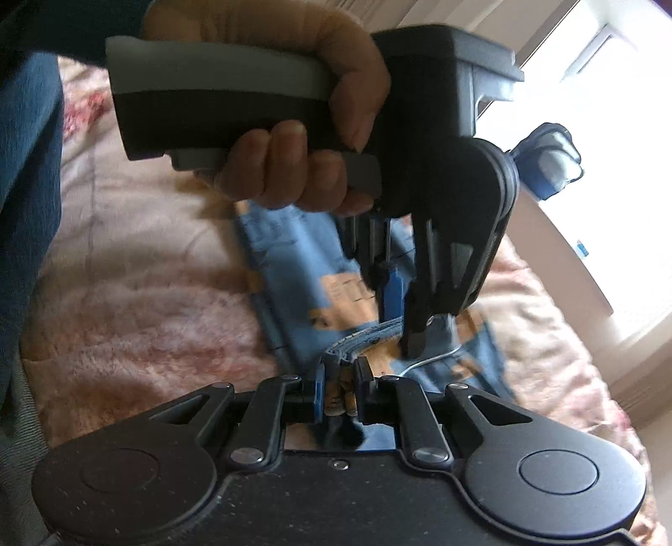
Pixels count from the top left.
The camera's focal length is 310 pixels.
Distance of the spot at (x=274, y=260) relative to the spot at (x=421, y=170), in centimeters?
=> Best guess: 12.0 cm.
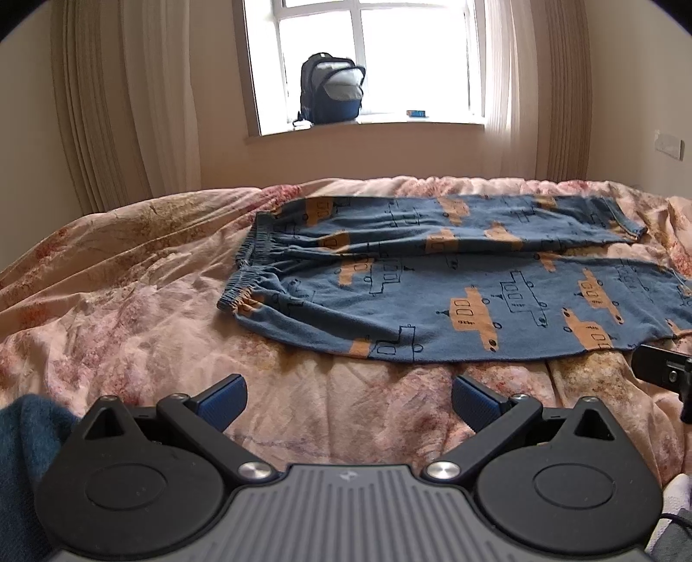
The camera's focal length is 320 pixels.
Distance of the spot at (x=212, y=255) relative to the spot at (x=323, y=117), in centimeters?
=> Best guess: 151.0 cm.
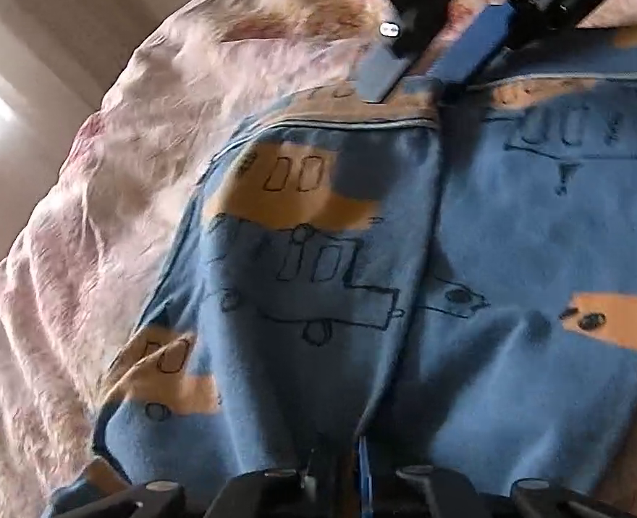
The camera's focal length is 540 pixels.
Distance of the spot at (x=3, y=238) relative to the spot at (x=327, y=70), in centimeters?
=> Best guess: 139.4 cm.
